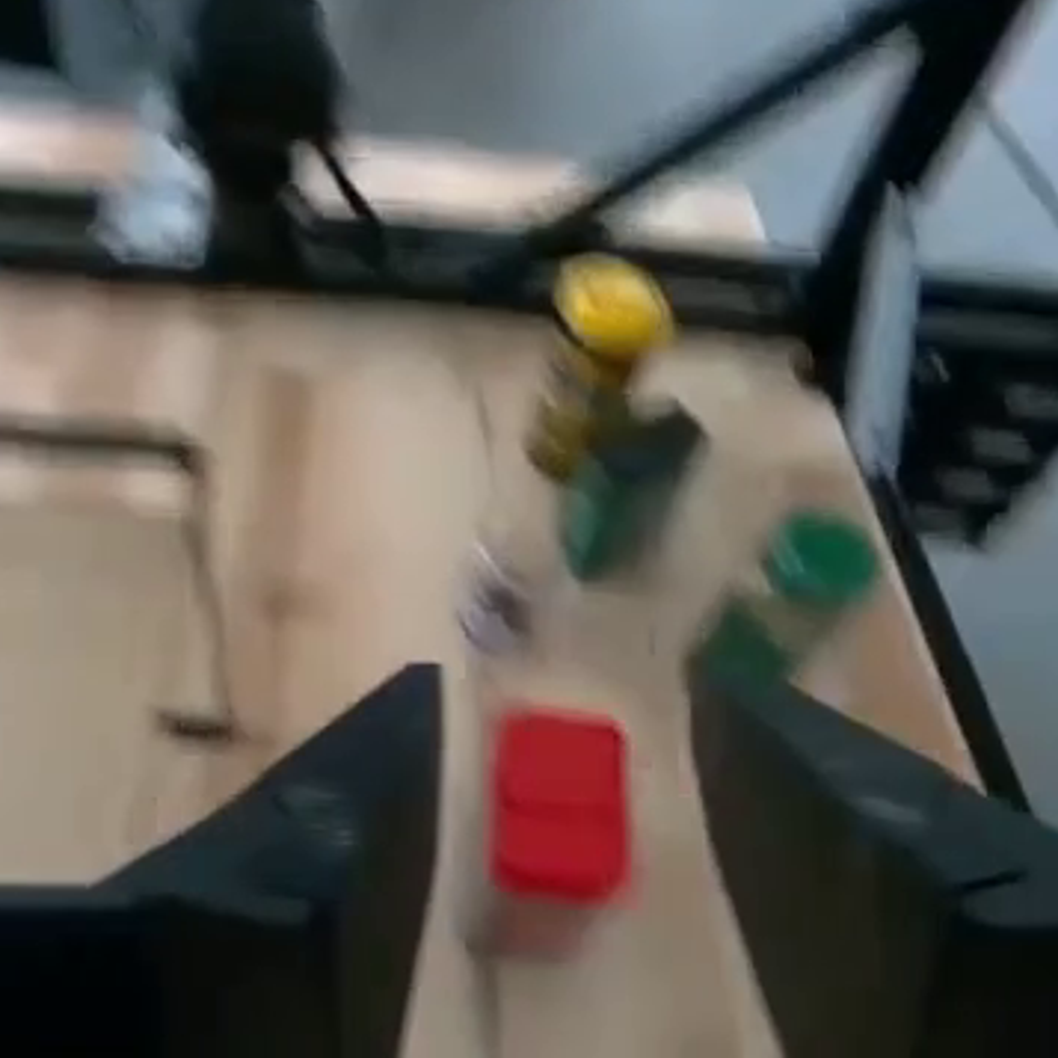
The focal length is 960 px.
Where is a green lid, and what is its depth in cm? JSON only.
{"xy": [816, 567], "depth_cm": 36.7}
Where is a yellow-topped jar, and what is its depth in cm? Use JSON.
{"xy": [606, 297], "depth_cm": 44.7}
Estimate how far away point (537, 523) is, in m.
0.503
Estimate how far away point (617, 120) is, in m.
2.339
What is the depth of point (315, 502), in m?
0.490
